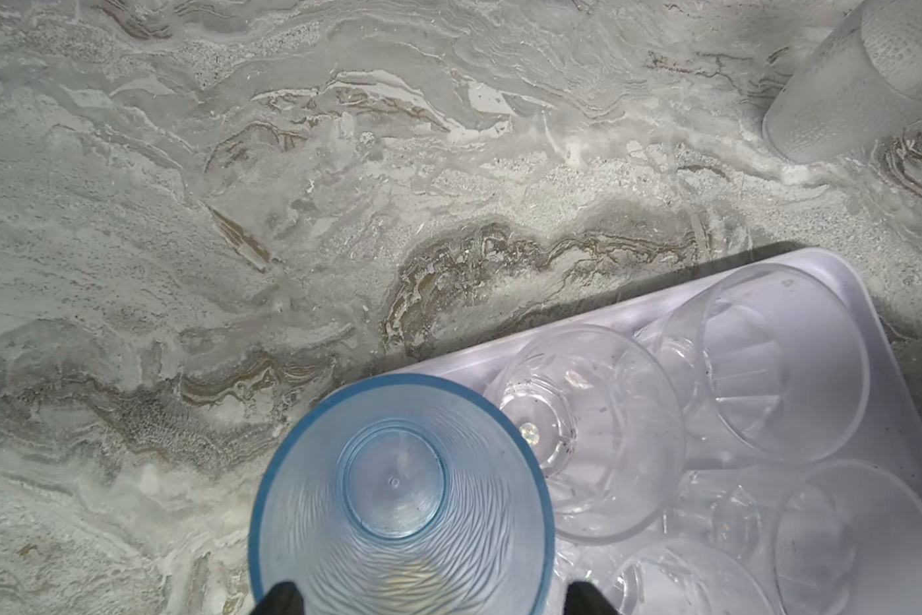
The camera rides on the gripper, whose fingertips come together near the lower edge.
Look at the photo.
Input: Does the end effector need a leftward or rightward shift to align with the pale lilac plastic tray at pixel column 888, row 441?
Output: Right
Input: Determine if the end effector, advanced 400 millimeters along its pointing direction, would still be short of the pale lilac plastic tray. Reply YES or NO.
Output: NO
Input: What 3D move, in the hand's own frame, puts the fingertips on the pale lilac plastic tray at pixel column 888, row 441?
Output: 299 millimeters right, 91 millimeters down and 175 millimeters forward
